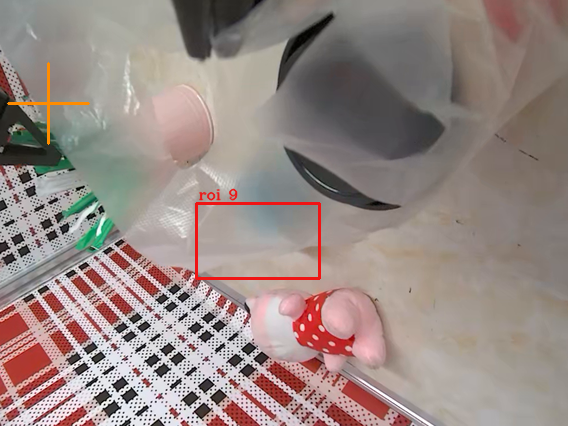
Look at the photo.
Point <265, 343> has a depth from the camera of 0.50 meters.
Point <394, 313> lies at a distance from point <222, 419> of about 0.30 meters.
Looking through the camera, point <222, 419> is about 0.56 meters away.
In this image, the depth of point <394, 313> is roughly 0.46 meters.
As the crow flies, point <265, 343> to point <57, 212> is 0.60 meters.
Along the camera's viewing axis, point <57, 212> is 0.81 meters out.
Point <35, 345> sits 0.66 meters from the camera.
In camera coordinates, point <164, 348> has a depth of 0.67 meters.
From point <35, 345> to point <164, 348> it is 0.26 meters.
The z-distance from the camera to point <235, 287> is 0.68 meters.
